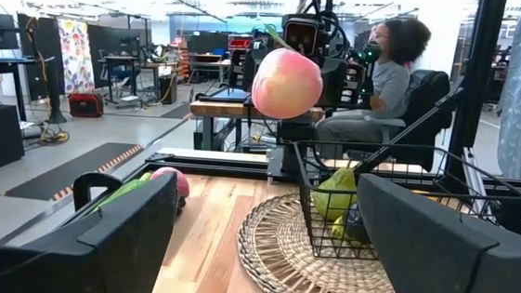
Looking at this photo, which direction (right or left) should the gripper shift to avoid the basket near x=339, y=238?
left
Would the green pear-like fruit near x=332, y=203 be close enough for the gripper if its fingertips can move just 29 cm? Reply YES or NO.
NO
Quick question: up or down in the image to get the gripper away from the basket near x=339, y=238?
up
